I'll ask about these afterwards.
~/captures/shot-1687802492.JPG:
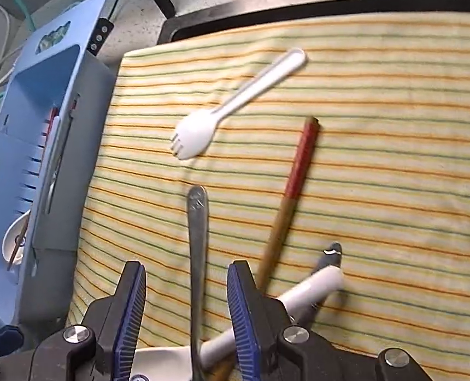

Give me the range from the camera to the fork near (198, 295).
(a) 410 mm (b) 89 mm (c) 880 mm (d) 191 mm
(d) 191 mm
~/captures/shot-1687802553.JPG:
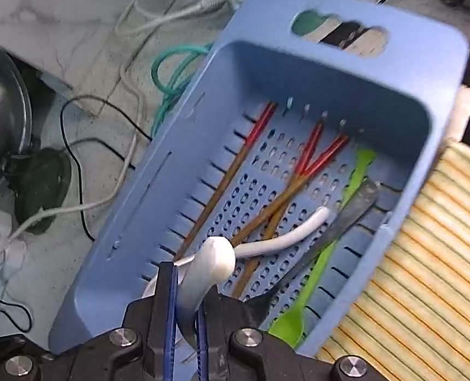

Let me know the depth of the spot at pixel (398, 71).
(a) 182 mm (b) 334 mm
(a) 182 mm
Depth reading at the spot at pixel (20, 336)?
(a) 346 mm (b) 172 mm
(b) 172 mm
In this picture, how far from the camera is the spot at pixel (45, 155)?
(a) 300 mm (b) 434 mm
(b) 434 mm
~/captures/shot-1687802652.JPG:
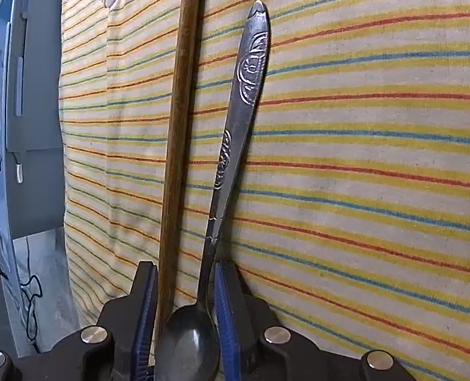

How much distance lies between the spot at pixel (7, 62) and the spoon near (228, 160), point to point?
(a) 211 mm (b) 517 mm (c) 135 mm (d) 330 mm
(a) 211 mm
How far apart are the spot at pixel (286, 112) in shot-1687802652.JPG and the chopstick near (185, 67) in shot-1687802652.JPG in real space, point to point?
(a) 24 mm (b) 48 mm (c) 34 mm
(b) 48 mm
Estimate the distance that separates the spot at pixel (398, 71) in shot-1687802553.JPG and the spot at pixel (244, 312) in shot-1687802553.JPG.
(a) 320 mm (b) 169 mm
(b) 169 mm
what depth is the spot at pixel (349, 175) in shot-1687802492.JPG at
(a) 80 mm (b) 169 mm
(b) 169 mm
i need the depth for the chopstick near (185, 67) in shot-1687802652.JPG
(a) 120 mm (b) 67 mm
(a) 120 mm
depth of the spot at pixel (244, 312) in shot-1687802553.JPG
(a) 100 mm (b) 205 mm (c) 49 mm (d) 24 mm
(a) 100 mm
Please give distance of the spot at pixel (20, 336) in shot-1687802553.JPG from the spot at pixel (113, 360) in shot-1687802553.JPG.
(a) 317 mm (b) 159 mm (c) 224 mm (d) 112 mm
(b) 159 mm
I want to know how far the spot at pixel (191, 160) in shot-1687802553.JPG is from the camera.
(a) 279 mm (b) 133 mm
(a) 279 mm
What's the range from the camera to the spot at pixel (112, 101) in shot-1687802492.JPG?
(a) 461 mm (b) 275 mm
(b) 275 mm
